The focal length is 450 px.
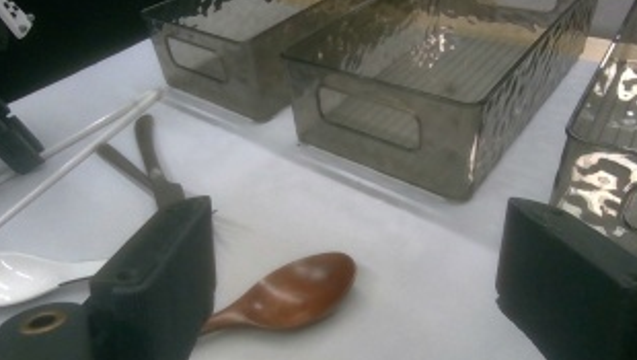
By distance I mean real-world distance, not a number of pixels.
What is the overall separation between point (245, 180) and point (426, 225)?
0.461ft

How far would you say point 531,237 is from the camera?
8.6cm

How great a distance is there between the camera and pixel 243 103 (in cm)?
40.0

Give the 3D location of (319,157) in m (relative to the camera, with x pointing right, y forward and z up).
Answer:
(0.001, 0.353, 0.018)

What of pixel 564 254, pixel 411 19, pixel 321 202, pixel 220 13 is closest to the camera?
pixel 564 254

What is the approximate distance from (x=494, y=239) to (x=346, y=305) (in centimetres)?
10.0

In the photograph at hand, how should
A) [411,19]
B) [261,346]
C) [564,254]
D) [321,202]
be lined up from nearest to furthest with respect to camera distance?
[564,254], [261,346], [321,202], [411,19]

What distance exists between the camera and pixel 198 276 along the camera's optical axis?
0.273ft

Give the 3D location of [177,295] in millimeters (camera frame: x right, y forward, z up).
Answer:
(-23, 73, -19)

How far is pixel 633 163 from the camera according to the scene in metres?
0.205

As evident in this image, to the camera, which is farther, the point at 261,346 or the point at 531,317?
the point at 261,346

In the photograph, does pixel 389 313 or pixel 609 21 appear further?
pixel 609 21

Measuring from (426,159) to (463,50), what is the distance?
0.221 m

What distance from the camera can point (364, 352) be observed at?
225mm

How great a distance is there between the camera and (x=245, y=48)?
353 millimetres

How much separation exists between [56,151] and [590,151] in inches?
16.34

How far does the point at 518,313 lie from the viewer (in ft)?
0.296

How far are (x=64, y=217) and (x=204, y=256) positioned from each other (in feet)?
0.983

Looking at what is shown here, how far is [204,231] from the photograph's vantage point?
8.7cm

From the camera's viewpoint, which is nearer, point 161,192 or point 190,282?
point 190,282

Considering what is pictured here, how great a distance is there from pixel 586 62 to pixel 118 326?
0.469m

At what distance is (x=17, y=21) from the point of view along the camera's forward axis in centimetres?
33.2

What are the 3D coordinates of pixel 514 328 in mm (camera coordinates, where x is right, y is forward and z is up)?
(100, 226, -76)
